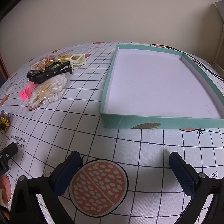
- Tell me how far into the scene the teal tray near x=165, y=119 sits, measured from the camera.
- 107 mm
- Which of these two is further from the camera: point x=100, y=36, point x=120, y=186?
- Point x=100, y=36
- What's the z-distance of point x=93, y=86 from the camera?
- 199 mm
- How far do you reckon point x=100, y=36 is from the teal tray near x=165, y=119?
- 567 mm
- what is distance of point x=69, y=127 to the camera
- 142 mm
